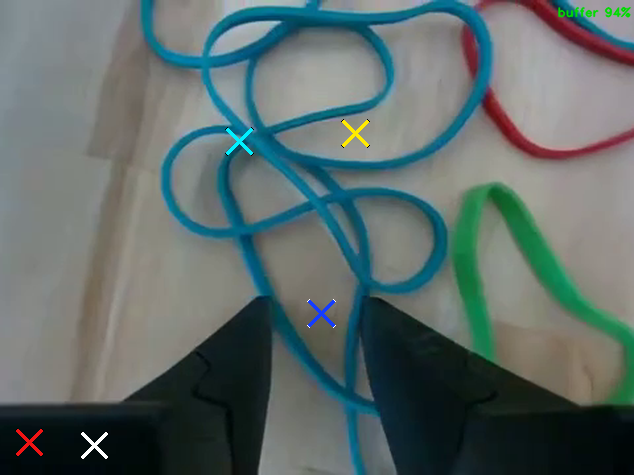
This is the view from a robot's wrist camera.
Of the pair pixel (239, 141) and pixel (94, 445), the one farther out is pixel (239, 141).
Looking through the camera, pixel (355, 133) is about 4.2 inches away.
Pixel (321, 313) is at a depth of 4.2 inches.
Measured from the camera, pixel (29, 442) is 1.3 inches away.
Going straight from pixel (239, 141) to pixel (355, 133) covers 1.1 inches.
